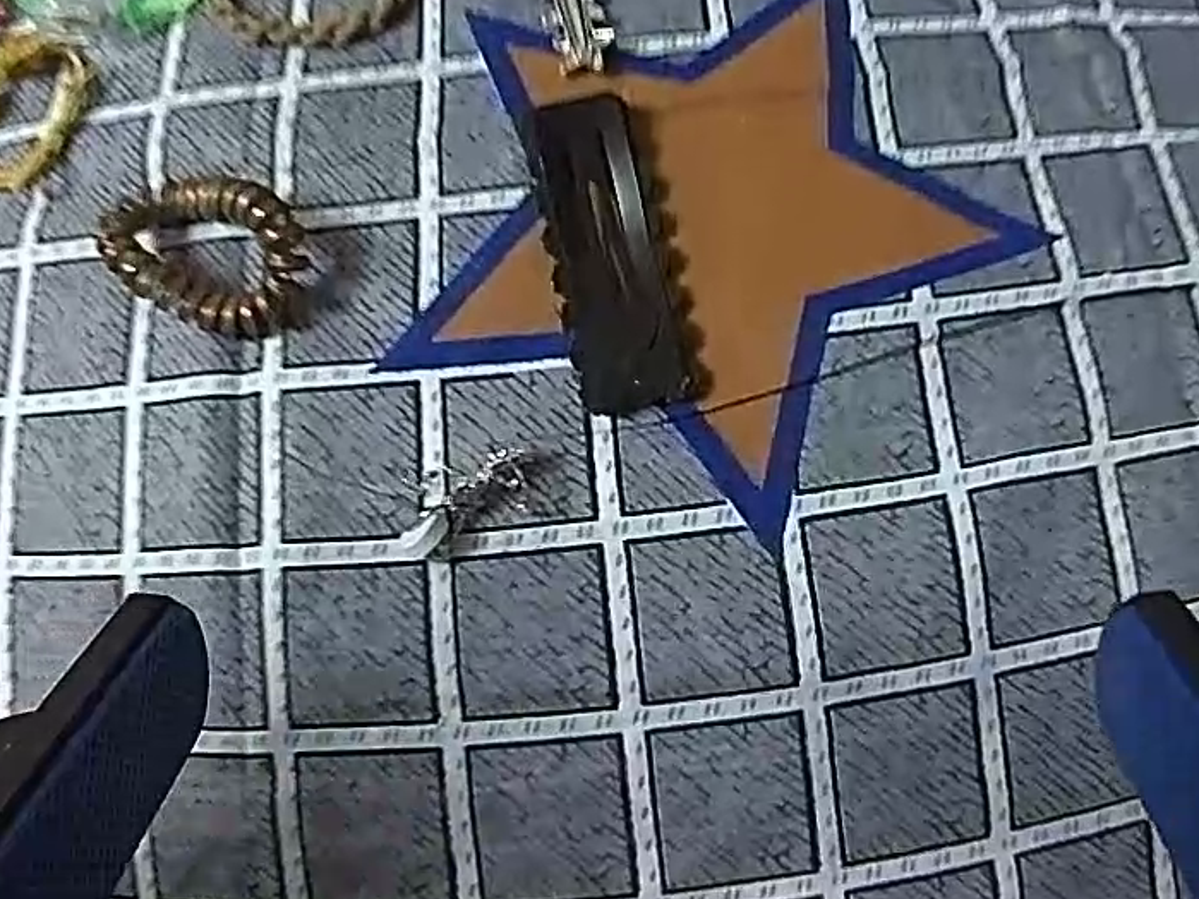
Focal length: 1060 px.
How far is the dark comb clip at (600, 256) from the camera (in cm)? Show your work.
Real size: about 2.7 cm
Edge pixels: (555, 268), (663, 241)
Size in the image = sqrt((663 - 555)^2 + (268 - 241)^2) = 111 px
Depth = focal length * real size / size in the image = 1060 * 2.7 / 111 = 25.8 cm
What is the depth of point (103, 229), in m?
0.240
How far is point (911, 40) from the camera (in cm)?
28.0
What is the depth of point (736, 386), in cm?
24.3
